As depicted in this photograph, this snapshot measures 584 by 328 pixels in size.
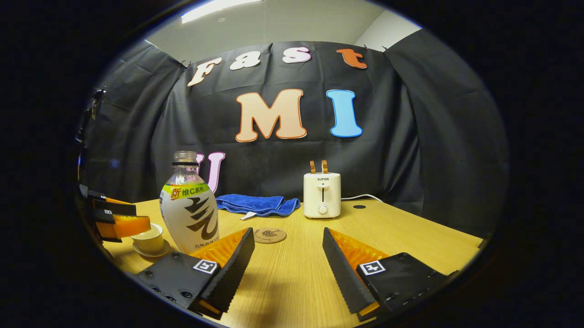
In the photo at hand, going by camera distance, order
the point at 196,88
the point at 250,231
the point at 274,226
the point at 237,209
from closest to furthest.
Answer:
the point at 250,231
the point at 274,226
the point at 237,209
the point at 196,88

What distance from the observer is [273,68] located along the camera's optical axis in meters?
0.75

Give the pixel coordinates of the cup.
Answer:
[148, 237]

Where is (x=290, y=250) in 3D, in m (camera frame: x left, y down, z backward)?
(0.005, 0.210, -0.279)

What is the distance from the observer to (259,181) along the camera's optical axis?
0.75 m

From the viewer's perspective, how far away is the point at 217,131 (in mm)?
767

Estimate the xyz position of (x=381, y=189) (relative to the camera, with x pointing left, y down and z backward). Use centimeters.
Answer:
(-45.9, 12.9, -65.8)

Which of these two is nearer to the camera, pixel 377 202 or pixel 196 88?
pixel 377 202

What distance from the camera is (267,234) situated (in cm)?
35.8

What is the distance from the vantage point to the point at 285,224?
443mm

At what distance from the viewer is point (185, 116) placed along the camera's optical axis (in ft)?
2.61

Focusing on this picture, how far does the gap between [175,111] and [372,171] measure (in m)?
1.44

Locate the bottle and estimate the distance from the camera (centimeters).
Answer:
(188, 205), 11.7 centimeters

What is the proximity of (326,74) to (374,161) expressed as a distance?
0.64 metres

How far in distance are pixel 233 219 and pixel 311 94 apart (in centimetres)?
77.7

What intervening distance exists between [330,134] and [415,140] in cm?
49.7

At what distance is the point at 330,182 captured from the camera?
0.45 m

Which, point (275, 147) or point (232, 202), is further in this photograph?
point (275, 147)

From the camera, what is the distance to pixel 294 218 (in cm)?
49.6
